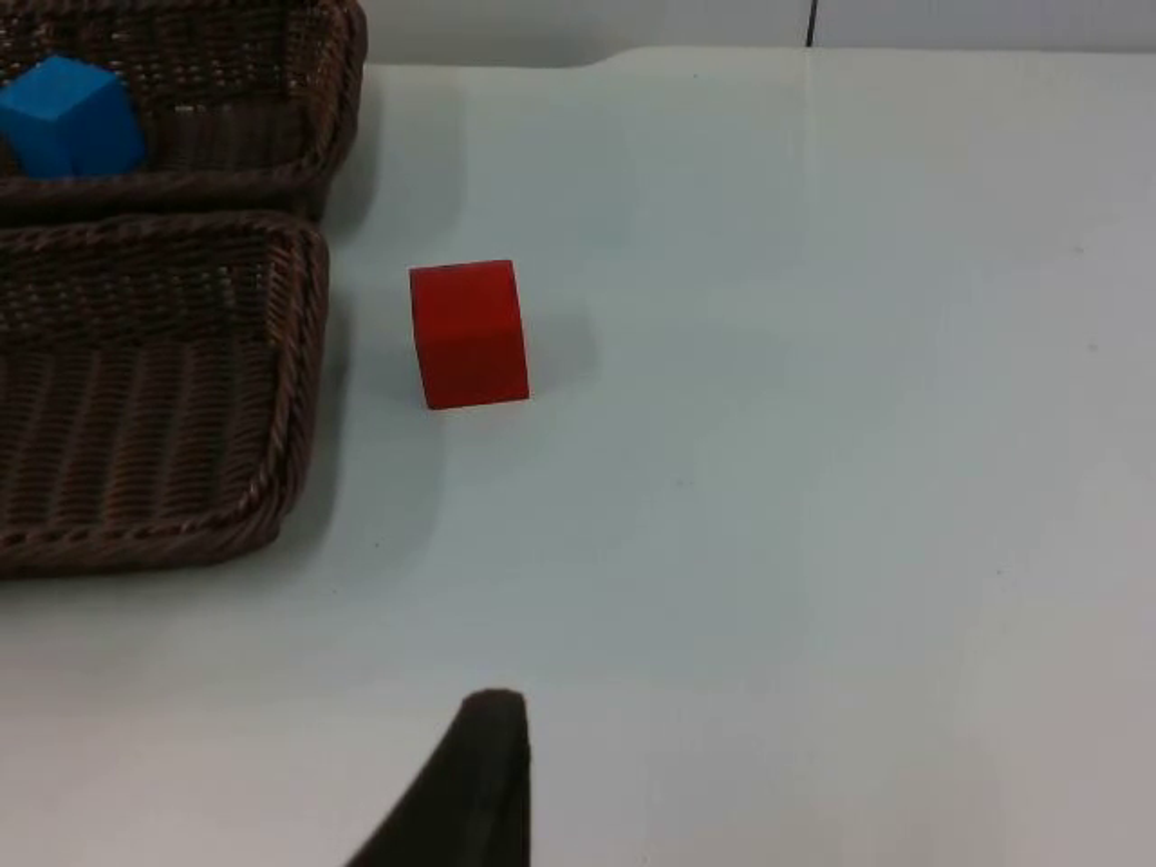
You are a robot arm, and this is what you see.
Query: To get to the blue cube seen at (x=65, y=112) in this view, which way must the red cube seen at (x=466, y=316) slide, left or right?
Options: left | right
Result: left
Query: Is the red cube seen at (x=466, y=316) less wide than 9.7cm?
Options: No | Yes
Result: Yes
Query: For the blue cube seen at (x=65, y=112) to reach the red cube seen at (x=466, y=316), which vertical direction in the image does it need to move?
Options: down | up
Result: down
